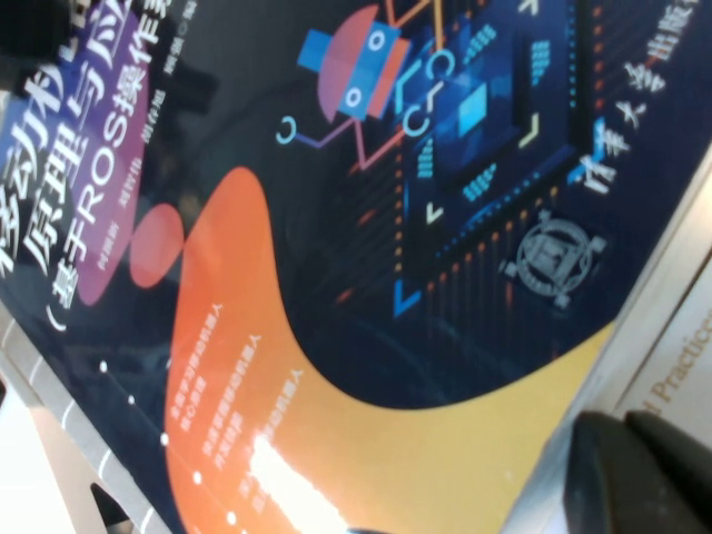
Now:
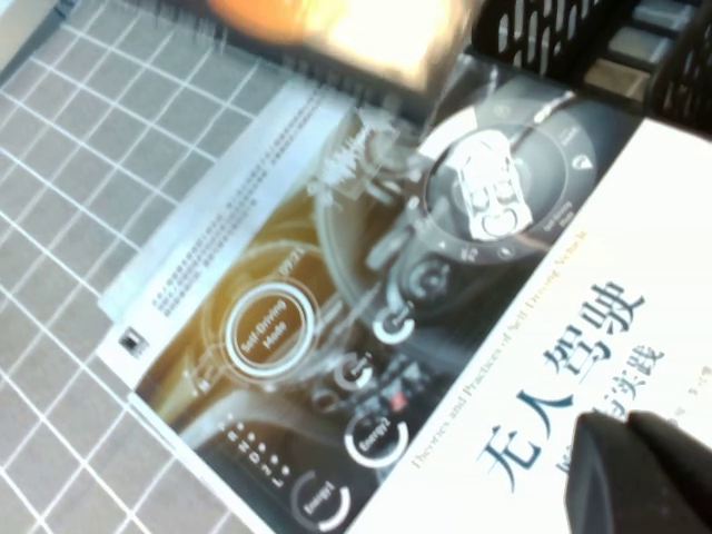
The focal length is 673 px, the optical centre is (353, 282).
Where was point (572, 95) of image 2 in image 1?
out of view
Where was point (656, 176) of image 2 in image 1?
out of view
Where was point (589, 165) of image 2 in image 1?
out of view
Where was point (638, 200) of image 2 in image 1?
out of view
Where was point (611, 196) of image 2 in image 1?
out of view
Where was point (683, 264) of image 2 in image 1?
out of view
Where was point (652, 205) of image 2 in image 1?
out of view
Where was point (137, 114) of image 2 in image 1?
out of view
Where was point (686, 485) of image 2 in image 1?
on the gripper
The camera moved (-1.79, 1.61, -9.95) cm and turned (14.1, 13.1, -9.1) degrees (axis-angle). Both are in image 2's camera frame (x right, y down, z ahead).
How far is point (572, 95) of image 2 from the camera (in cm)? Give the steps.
Same point in image 1: out of view, so can't triangulate
Estimated depth ~ 25.7 cm
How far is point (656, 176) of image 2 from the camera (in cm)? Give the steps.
Same point in image 1: out of view, so can't triangulate
Estimated depth ~ 23.1 cm
